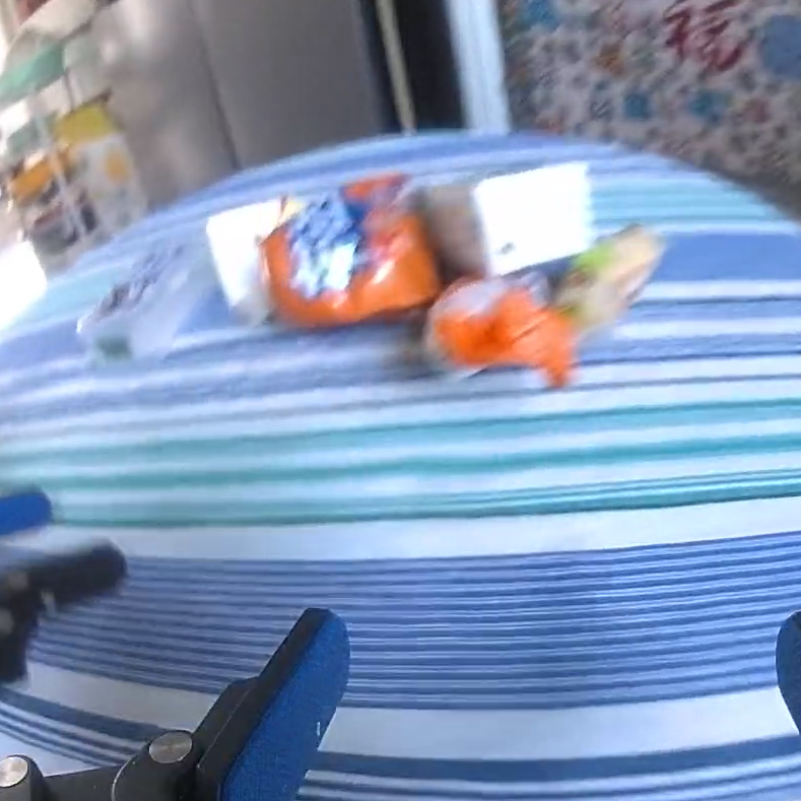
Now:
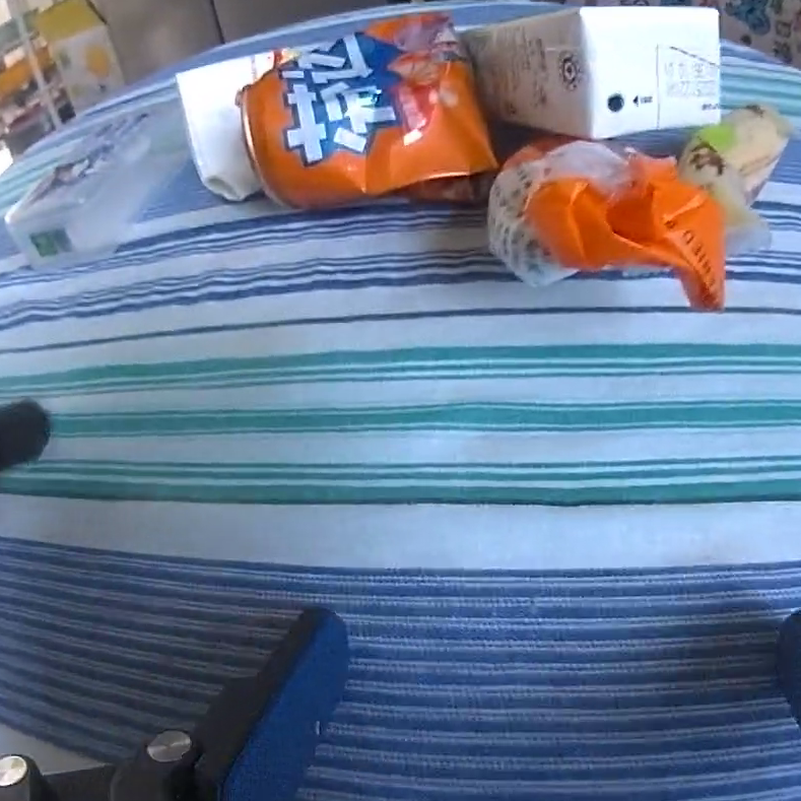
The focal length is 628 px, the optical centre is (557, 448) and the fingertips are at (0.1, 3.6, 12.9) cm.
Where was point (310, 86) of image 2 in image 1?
[307, 239]
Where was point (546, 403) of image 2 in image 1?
[469, 455]
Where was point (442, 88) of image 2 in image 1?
[400, 238]
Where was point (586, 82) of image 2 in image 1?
[482, 240]
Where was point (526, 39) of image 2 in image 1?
[453, 201]
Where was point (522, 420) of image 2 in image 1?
[451, 467]
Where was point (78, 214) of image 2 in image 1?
[138, 329]
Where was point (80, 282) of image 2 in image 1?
[140, 380]
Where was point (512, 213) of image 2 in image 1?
[435, 334]
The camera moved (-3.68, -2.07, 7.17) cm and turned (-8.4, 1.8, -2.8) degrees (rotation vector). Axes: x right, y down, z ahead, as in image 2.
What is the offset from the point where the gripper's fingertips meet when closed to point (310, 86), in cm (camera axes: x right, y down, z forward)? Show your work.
In image 1: (307, 239)
Lens distortion: too large to triangulate
Estimated depth ≈ 17.2 cm
Right of the camera ≈ -8.2 cm
Down from the camera ≈ -12.0 cm
From the fingertips = (right, down, depth) − fingertips = (-8.2, -12.0, 17.2) − (0.1, 3.6, 12.9) = (-8.3, -15.6, 4.3) cm
Would closing now pinch that exact spot? no
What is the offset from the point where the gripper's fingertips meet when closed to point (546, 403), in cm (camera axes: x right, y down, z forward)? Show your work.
In image 1: (469, 455)
Lens distortion: small
Corrected for the turn = (469, 455) rotated by (8.4, -1.8, 2.8) degrees = (450, 357)
Parallax in x = 450 − 546 = -96 px
Pixels from centre = 450 − 557 = -107 px
Depth = (focal length × move right − pixels from centre × move ahead) ÷ parallax = (628 × (-3.68) − (-107) × 7.17) ÷ (-96) = (-2311.04 − (-767.19)) ÷ (-96) = -1543.85 ÷ (-96) = 16.1 cm
Right of the camera = (x − centre x) × depth ÷ focal length = (546 − 557) × 16.1 ÷ 628 = -0.3 cm
Down from the camera = (y − centre y) × depth ÷ focal length = (403 − 448) × 16.1 ÷ 628 = -1.2 cm
From the fingertips = (right, down, depth) − fingertips = (-0.3, -1.2, 16.1) − (0.1, 3.6, 12.9) = (-0.4, -4.8, 3.2) cm
Would closing now pinch that exact spot? no
